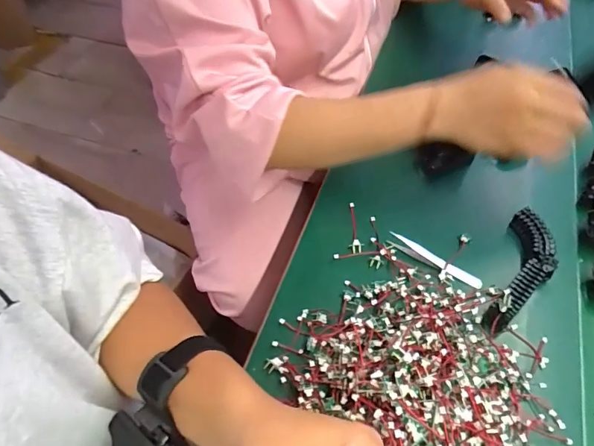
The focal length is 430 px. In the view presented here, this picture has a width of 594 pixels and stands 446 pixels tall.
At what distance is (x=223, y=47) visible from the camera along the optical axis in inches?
19.15

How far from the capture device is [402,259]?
46.0 centimetres

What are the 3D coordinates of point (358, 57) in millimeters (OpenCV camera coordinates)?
(92, -247, 644)

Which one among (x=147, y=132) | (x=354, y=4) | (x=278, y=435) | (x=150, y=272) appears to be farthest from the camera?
(x=147, y=132)

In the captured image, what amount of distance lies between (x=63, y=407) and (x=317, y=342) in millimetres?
210

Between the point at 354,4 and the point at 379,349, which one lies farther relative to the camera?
the point at 354,4

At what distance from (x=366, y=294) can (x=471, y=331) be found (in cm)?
10.5

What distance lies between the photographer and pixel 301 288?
448 mm

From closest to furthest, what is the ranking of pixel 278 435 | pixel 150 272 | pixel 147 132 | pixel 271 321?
1. pixel 278 435
2. pixel 150 272
3. pixel 271 321
4. pixel 147 132

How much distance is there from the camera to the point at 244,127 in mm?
473

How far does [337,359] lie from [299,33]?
1.357 feet

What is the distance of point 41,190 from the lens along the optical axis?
10.52 inches

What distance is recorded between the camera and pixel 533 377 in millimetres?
375

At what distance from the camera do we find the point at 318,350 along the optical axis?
0.401m

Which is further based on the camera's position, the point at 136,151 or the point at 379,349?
the point at 136,151

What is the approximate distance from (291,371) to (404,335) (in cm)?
10.8

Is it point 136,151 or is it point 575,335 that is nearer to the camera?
point 575,335

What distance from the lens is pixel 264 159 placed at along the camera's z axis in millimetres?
504

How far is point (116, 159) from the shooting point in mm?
1711

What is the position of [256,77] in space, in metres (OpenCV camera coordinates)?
(-0.046, -0.163, 0.488)

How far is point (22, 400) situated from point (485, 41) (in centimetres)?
86.4

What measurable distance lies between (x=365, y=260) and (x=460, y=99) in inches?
7.34

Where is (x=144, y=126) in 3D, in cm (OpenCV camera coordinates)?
(-55.9, -35.6, 162.7)
